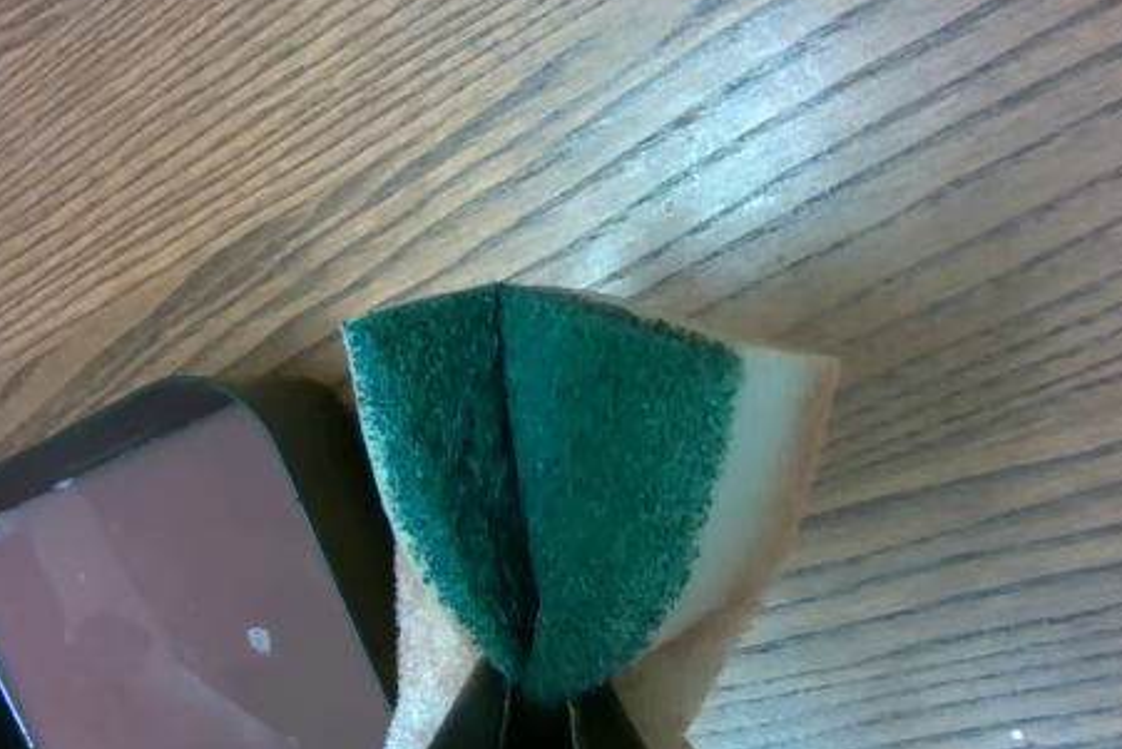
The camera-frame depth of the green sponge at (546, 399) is 8.4 centimetres.
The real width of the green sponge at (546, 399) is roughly 4.0 centimetres.
